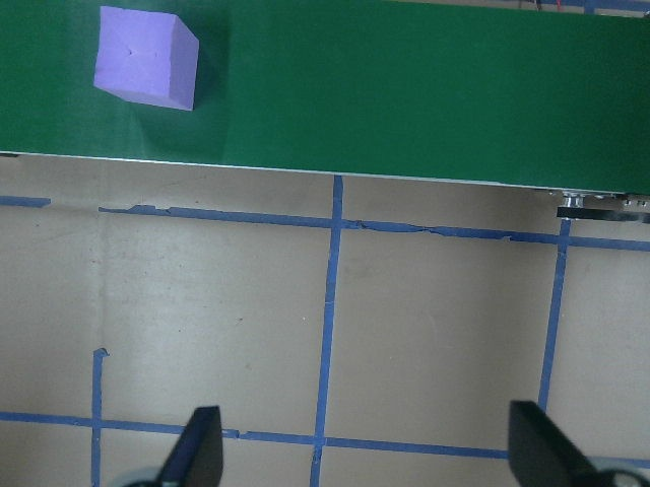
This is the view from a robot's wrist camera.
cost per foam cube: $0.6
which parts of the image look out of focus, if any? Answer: the gripper fingers at the bottom
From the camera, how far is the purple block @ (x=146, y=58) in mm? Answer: 365
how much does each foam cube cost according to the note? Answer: each foam cube costs $0.6.
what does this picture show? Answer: a view from above of a purple block on a green surface, next to a pale surface marked with lines of blue tape, with two dark gripper fingers at the bottom edge.
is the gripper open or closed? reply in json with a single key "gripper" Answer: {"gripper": "open"}
